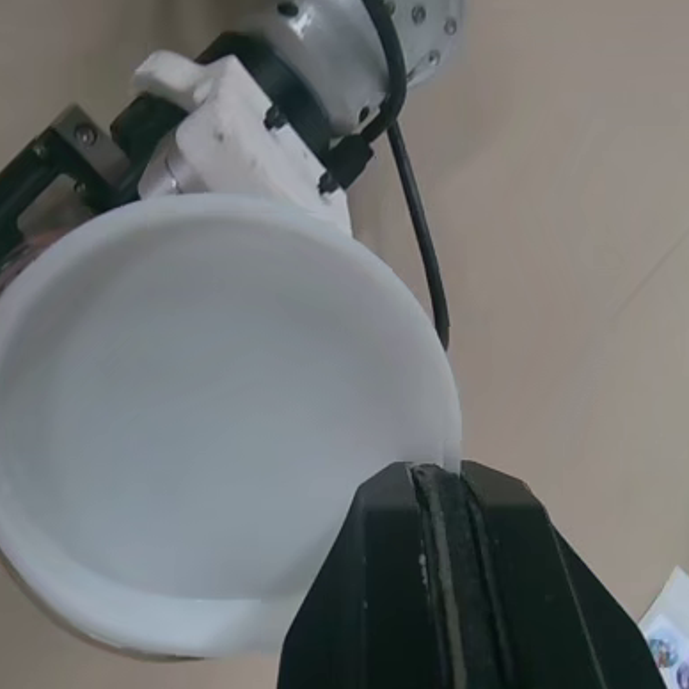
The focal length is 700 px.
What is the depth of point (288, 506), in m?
0.106
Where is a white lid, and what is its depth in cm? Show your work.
Position in the image: (190, 384)
Opposite edges: (27, 582), (362, 247)
Apparent size = sqrt((362 - 27)**2 + (582 - 247)**2) = 474 px
True size ~ 6.3 cm
Depth = focal length * true size / apparent size = 700 * 6.3 / 474 = 9.3 cm
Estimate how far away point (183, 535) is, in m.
0.104
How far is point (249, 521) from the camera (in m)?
0.106
